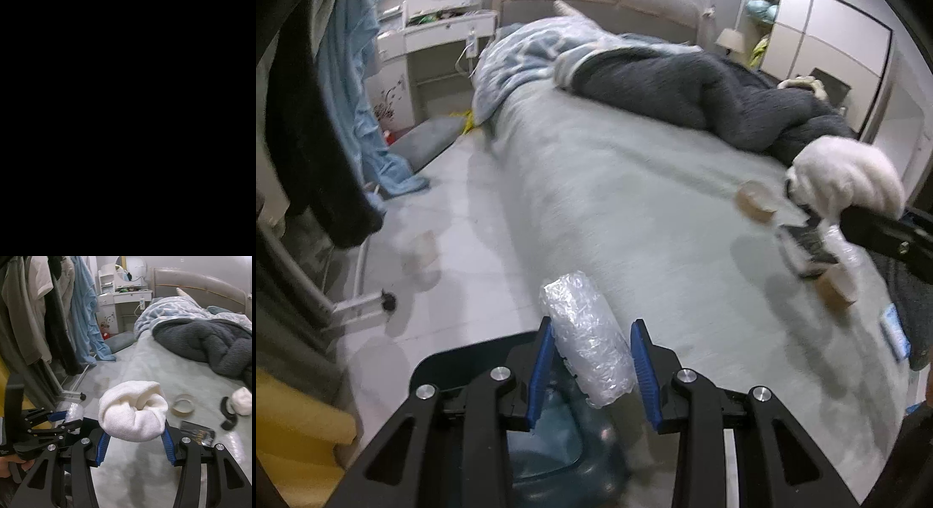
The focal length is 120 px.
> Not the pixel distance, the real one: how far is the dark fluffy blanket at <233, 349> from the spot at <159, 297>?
About 50.4 inches.
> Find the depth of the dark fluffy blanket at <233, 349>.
About 9.4 inches.
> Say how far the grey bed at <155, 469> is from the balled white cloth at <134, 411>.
About 5.1 inches.
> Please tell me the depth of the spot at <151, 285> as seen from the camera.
About 45.4 inches.
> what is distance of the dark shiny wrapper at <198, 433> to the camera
About 6.3 inches.
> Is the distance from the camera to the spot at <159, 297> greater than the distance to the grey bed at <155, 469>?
Yes.
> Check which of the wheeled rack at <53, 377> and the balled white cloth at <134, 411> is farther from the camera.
The wheeled rack.
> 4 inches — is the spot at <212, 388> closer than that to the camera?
No.
